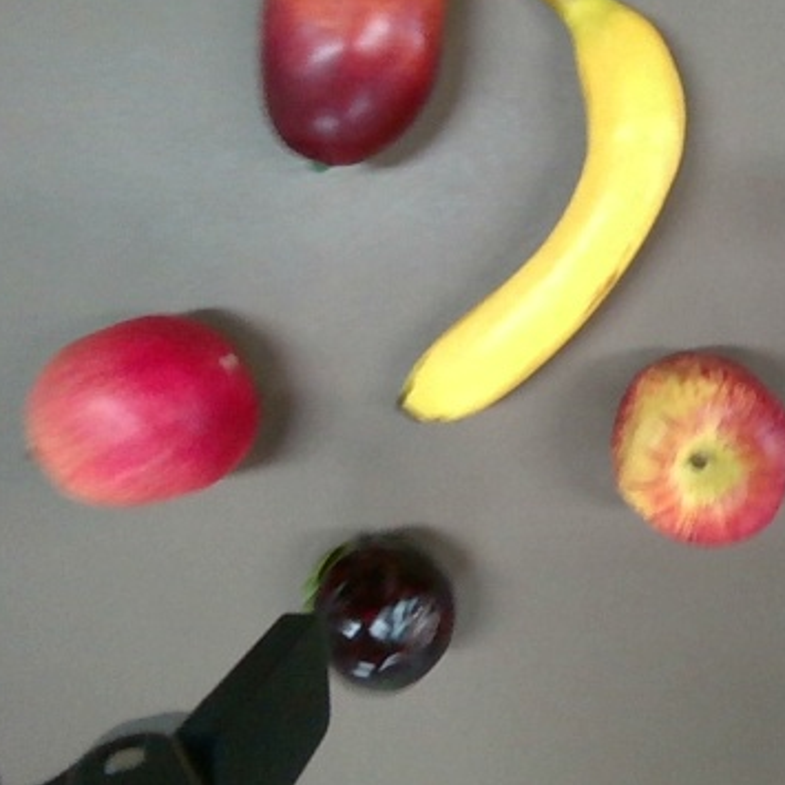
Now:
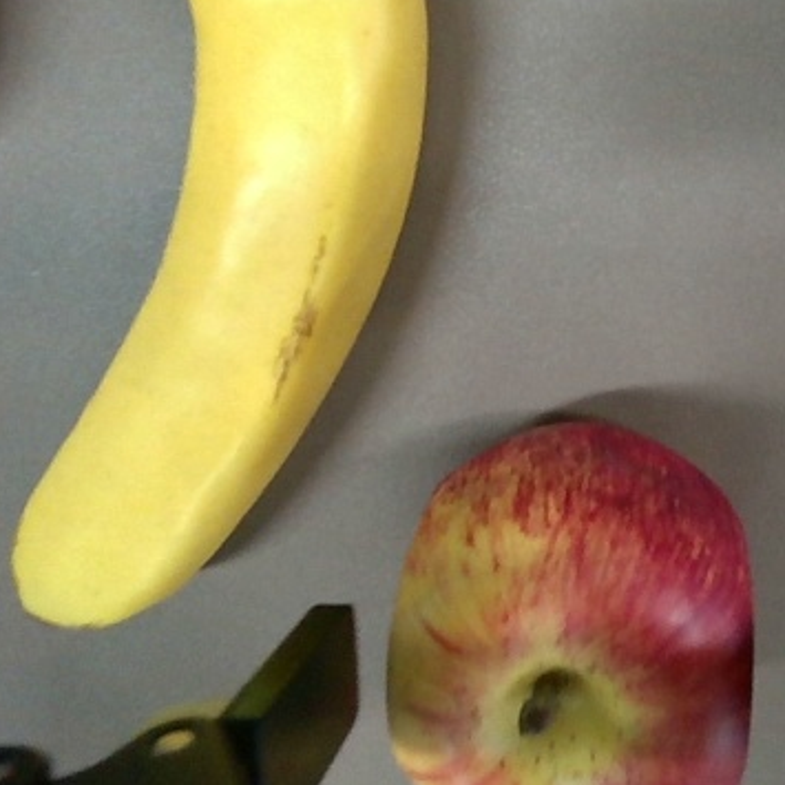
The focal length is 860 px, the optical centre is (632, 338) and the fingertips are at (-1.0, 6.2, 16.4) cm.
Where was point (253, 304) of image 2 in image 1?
[590, 267]
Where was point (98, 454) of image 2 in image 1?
[487, 324]
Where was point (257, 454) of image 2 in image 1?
[561, 341]
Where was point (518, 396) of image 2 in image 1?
[672, 341]
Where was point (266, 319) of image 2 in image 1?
[594, 275]
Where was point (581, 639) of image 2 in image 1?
[726, 429]
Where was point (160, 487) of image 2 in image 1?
[515, 346]
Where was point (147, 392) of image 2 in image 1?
[523, 297]
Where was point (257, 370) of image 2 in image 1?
[582, 298]
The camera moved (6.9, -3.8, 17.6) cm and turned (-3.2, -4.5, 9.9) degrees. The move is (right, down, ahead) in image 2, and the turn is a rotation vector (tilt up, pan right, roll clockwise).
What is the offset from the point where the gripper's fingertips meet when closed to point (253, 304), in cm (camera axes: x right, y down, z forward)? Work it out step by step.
Match in image 1: (590, 267)
Lens distortion: small
Corrected for the turn = (590, 267) rotated by (3.2, 4.5, -9.9) degrees = (641, 221)
Parallax in x = 641 − 253 = 388 px
Pixels from centre = 641 − 632 = 9 px
Depth = (focal length × move right − pixels from centre × move ahead) / parallax = (860 × 6.9 − 9 × 17.6) / 388 = (5934 − 158.4) / 388 = 5775.6 / 388 = 14.9 cm
Right of the camera = (x − centre x) × depth / focal length = (253 − 632) × 14.9 / 860 = -6.6 cm
Down from the camera = (y − centre y) × depth / focal length = (304 − 338) × 14.9 / 860 = -0.6 cm
From the fingertips = (right, down, depth) − fingertips = (-6.6, -0.6, 14.9) − (-1.0, 6.2, 16.4) = (-5.6, -6.8, -1.5) cm
Is that point where the fingertips would close? no
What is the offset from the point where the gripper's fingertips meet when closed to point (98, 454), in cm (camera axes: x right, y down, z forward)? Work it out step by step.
Match in image 1: (487, 324)
Lens distortion: small
Corrected for the turn = (487, 324) rotated by (3.2, 4.5, -9.9) degrees = (551, 296)
Parallax in x = 551 − 98 = 453 px
Pixels from centre = 551 − 632 = -81 px
Depth = (focal length × move right − pixels from centre × move ahead) / parallax = (860 × 6.9 − (-81) × 17.6) / 453 = (5934 − (-1425.6)) / 453 = 7359.6 / 453 = 16.2 cm
Right of the camera = (x − centre x) × depth / focal length = (98 − 632) × 16.2 / 860 = -10.1 cm
Down from the camera = (y − centre y) × depth / focal length = (454 − 338) × 16.2 / 860 = 2.2 cm
From the fingertips = (right, down, depth) − fingertips = (-10.1, 2.2, 16.2) − (-1.0, 6.2, 16.4) = (-9.1, -4.0, -0.2) cm
Is that point where the fingertips would close? no
